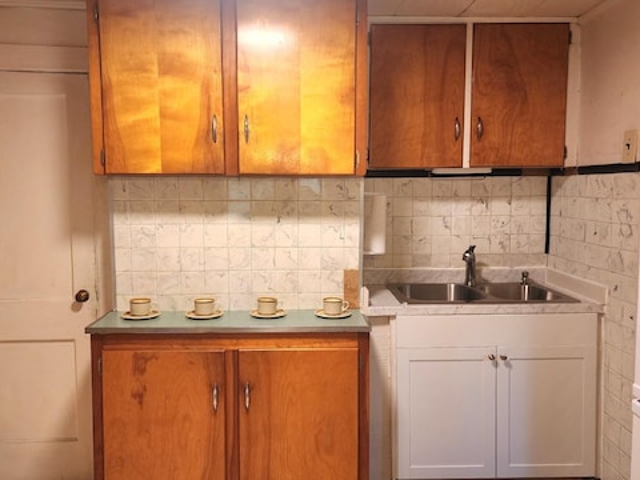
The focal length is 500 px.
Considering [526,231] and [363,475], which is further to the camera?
[526,231]

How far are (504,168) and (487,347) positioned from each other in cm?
101

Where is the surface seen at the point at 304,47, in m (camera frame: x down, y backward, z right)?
(-0.79, -2.06, -0.06)

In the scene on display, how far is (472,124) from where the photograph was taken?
8.41ft

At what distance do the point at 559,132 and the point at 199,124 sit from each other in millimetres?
1800

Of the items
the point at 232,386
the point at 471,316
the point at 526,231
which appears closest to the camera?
the point at 232,386

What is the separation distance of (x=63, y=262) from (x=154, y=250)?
540 mm

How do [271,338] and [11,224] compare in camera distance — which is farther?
[11,224]

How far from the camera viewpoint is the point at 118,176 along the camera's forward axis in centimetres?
221

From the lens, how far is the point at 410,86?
2.55 metres

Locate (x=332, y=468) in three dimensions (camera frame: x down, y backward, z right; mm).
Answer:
(915, -2007, 50)

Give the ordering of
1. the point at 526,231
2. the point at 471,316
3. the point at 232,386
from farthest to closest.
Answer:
1. the point at 526,231
2. the point at 471,316
3. the point at 232,386

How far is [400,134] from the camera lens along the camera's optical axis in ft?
8.45

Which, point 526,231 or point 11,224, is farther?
point 526,231

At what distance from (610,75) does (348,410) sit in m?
1.91

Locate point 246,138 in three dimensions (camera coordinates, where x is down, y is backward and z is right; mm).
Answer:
(-423, -2076, -308)

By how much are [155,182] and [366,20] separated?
1148 mm

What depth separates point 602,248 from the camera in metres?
2.35

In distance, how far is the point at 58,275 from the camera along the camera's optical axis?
245 centimetres

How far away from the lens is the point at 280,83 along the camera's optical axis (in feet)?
6.78

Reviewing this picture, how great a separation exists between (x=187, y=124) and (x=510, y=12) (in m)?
1.65

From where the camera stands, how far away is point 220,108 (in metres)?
2.07

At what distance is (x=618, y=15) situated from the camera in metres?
2.27
